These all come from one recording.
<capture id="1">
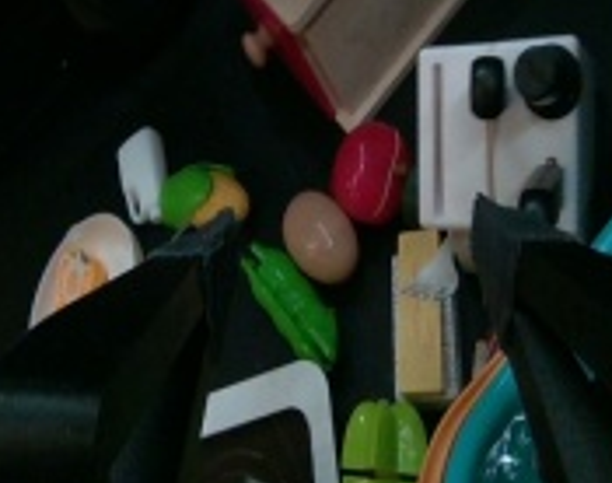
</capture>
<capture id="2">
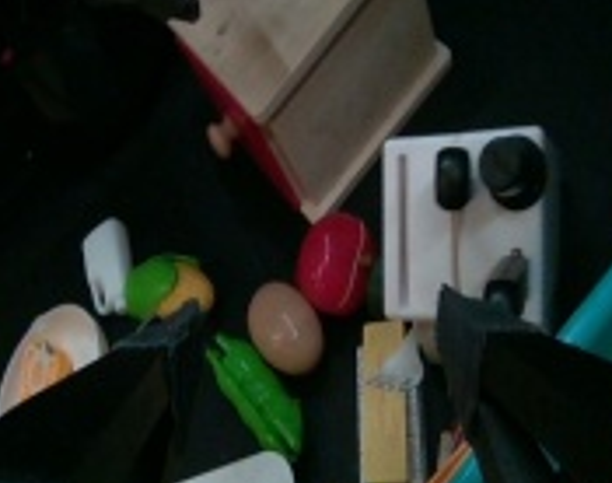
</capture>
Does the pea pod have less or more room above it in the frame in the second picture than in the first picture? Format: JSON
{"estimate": "more"}
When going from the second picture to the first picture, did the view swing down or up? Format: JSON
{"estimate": "down"}
